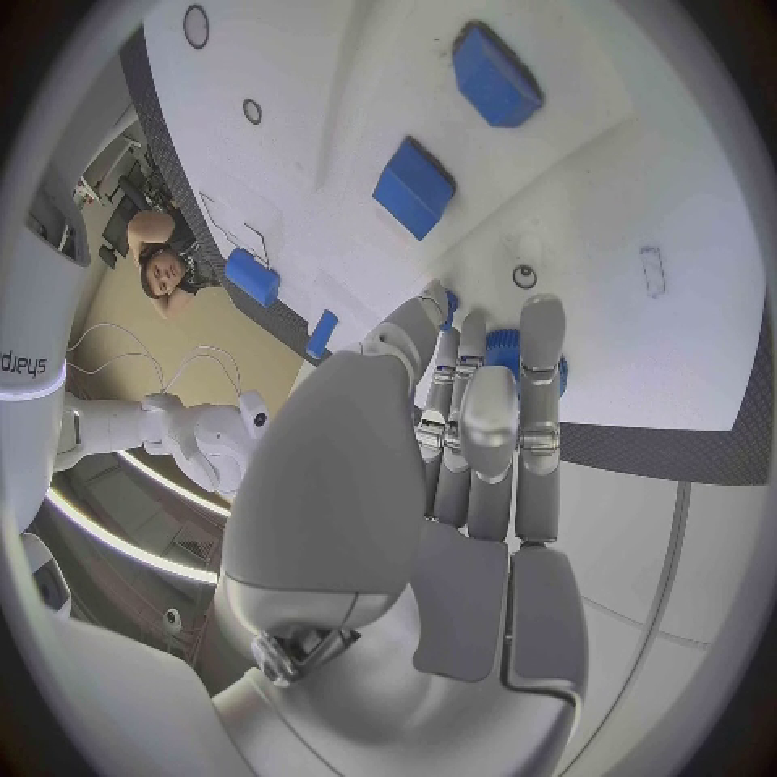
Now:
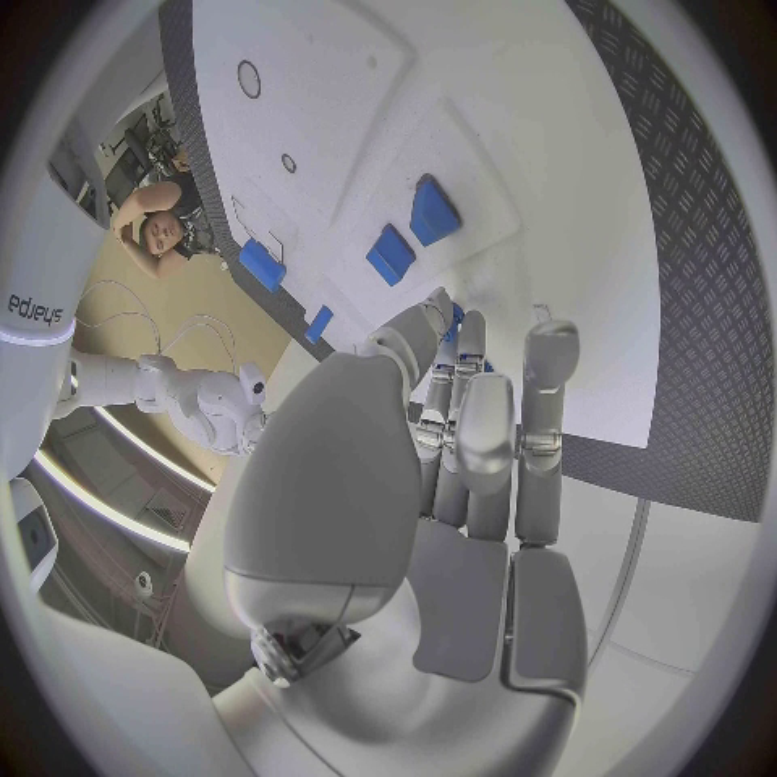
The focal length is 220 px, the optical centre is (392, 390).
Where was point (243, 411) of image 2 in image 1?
[246, 448]
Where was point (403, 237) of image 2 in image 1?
[433, 154]
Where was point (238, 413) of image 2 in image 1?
[241, 451]
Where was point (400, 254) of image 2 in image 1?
[433, 183]
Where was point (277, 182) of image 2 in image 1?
[243, 147]
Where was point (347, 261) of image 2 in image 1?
[346, 235]
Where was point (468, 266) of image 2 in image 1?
[542, 192]
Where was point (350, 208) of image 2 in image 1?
[342, 144]
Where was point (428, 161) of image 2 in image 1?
[468, 9]
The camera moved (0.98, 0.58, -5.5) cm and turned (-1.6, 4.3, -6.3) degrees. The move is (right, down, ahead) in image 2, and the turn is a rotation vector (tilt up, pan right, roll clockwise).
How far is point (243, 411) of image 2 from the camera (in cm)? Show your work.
Same point in image 1: (246, 448)
Lens distortion: too large to triangulate
Depth by eye ≈ 30.4 cm
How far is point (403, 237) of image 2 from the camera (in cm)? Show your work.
Same point in image 1: (433, 154)
Lens distortion: too large to triangulate
Depth by eye ≈ 11.1 cm
